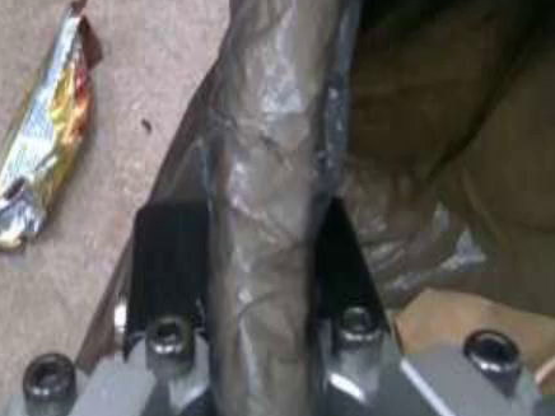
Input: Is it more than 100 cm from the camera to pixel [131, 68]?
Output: No
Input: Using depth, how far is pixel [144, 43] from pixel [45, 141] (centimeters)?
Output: 14.5 cm
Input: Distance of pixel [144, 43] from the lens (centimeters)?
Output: 57.6 cm
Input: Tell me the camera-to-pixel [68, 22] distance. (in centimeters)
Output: 53.9 cm
